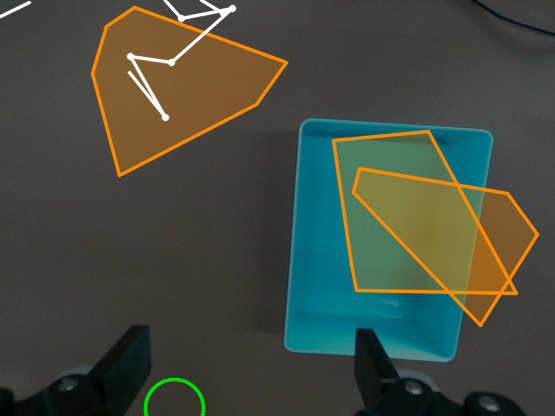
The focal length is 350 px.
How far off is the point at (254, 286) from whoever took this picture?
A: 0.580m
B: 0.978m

A

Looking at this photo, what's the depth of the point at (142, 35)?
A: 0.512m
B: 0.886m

A

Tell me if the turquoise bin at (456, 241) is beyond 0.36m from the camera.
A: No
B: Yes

B

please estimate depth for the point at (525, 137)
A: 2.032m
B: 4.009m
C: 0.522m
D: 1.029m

C

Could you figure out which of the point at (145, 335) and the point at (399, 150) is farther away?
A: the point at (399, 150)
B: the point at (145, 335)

A

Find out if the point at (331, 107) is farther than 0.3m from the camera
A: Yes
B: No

A

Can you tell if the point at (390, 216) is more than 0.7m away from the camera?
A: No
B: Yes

A

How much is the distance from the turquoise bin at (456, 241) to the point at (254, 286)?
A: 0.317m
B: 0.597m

A

